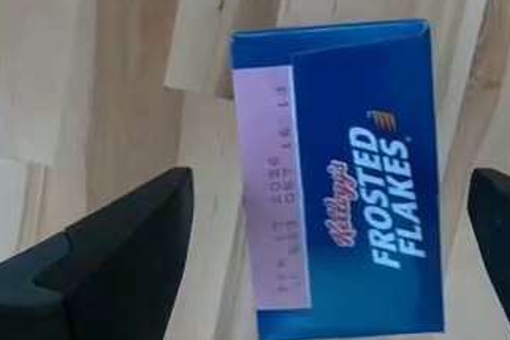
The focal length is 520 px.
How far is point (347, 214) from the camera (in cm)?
10.9
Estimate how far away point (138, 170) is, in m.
0.236
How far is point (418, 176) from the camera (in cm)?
10.7
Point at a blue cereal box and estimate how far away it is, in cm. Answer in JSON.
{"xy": [331, 83], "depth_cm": 10.6}
